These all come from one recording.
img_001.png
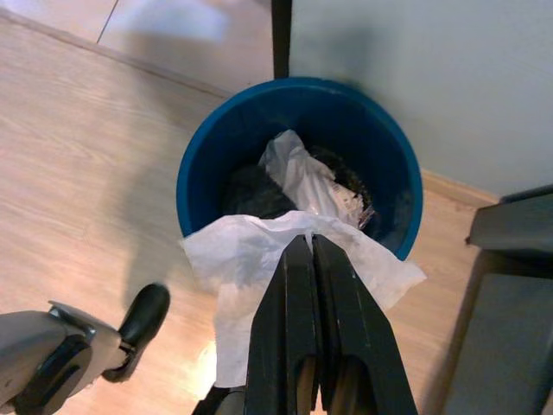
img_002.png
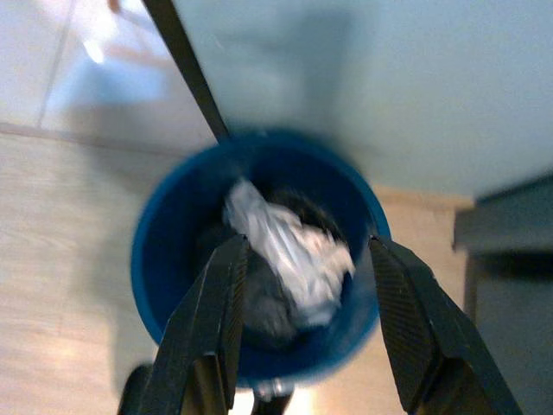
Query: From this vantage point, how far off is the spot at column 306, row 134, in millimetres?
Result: 416
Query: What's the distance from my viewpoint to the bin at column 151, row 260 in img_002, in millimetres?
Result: 435
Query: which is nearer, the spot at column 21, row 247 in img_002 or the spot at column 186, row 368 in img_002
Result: spot at column 186, row 368 in img_002
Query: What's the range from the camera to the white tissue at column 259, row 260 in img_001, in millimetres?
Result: 121
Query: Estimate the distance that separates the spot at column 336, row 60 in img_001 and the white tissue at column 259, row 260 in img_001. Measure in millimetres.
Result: 371
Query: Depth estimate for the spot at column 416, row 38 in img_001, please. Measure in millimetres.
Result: 349
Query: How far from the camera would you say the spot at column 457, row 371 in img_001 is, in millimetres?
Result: 630
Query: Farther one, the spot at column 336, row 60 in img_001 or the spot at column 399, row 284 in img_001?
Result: spot at column 336, row 60 in img_001
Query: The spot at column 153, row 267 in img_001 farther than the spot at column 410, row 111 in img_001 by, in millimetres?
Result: 186
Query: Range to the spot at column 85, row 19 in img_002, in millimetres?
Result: 816
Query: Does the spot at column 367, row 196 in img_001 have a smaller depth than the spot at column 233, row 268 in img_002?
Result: No
